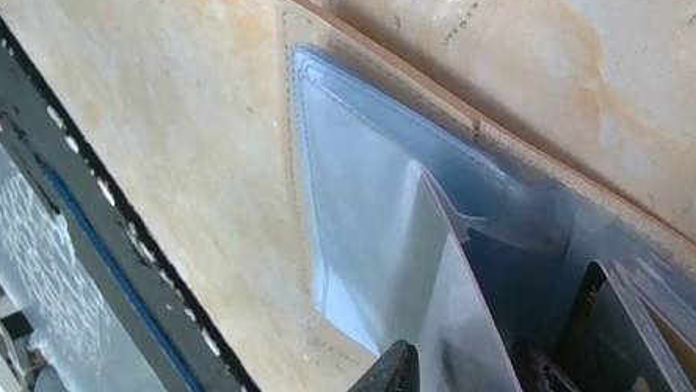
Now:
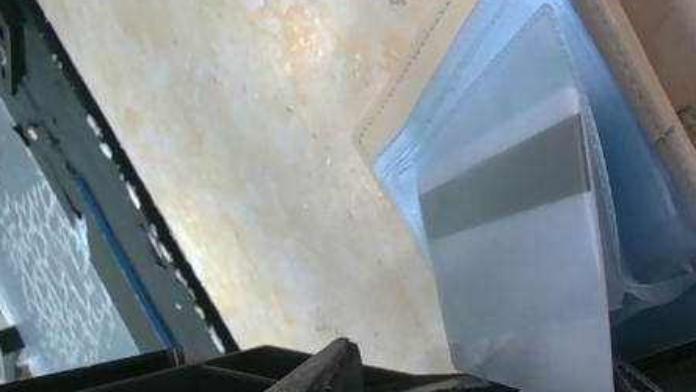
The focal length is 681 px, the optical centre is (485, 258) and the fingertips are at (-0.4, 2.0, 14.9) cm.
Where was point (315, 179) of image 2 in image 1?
[288, 186]
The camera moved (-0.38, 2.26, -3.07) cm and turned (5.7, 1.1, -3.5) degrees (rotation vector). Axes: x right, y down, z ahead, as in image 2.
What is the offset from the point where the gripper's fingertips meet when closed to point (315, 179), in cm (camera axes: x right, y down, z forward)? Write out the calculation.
In image 1: (288, 186)
Lens distortion: small
Without the rotation = (288, 186) rotated by (-5.7, -1.1, 3.5) degrees = (278, 242)
Parallax in y = 242 - 179 = 63 px
Pixels from centre = 242 - 258 = -16 px
Depth = (focal length × move down - pixels from centre × move ahead) / parallax = (681 × 2.26 - (-16) × (-3.07)) / 63 = (1539.06 - 49.12) / 63 = 1489.94 / 63 = 23.6 cm
Right of the camera = (x - centre x) × depth / focal length = (315 - 485) × 23.6 / 681 = -5.9 cm
Down from the camera = (y - centre y) × depth / focal length = (179 - 258) × 23.6 / 681 = -2.7 cm
Offset = (right, down, depth) - fingertips = (-5.9, -2.7, 23.6) - (-0.4, 2.0, 14.9) = (-5.5, -4.7, 8.7) cm
Would closing now pinch that exact spot? no
